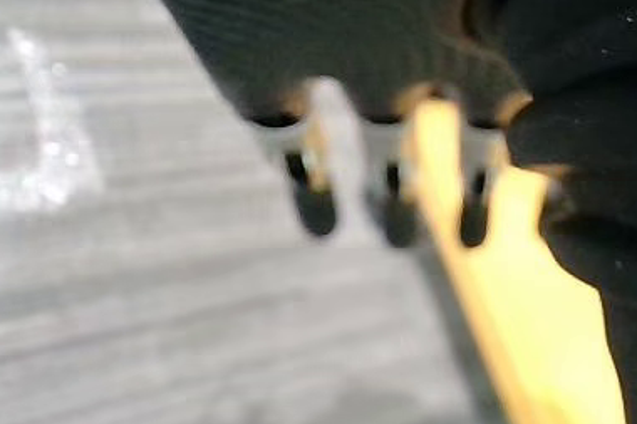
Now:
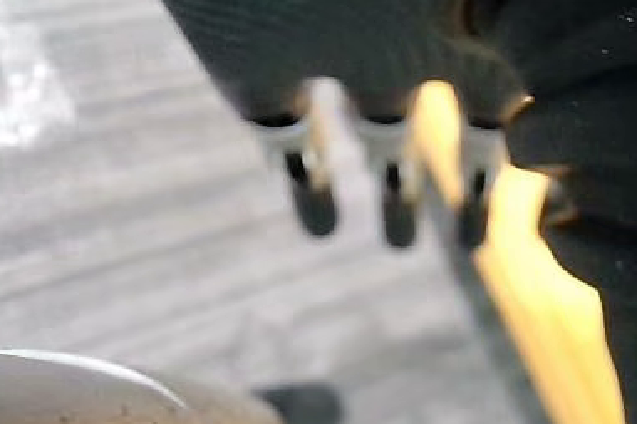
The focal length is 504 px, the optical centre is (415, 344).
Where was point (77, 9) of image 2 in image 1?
[119, 88]
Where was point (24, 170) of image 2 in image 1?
[45, 232]
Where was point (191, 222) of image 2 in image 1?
[203, 293]
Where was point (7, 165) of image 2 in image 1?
[29, 226]
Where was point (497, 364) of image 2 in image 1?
out of view
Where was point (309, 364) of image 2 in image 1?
out of view
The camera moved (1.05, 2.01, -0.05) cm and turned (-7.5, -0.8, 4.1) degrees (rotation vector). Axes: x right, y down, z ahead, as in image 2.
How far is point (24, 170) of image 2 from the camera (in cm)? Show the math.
In image 1: (45, 232)
Lens distortion: small
Corrected for the turn = (45, 232) rotated by (7.5, 0.8, -4.1) degrees = (33, 190)
Disparity in y = 190 − 170 = 20 px
Pixels from centre = 190 − 344 = -154 px
Depth = (focal length × move down − pixels from centre × move ahead) ÷ disparity = (504 × 2.01 − (-154) × (-0.05)) ÷ 20 = (1013.04 − 7.7) ÷ 20 = 1005.34 ÷ 20 = 50.3 cm
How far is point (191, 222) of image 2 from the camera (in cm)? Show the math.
In image 1: (203, 293)
Lens distortion: small
Corrected for the turn = (203, 293) rotated by (7.5, 0.8, -4.1) degrees = (202, 241)
Disparity in y = 241 − 222 = 19 px
Pixels from centre = 241 − 344 = -103 px
Depth = (focal length × move down − pixels from centre × move ahead) ÷ disparity = (504 × 2.01 − (-103) × (-0.05)) ÷ 19 = (1013.04 − 5.15) ÷ 19 = 1007.89 ÷ 19 = 53.0 cm
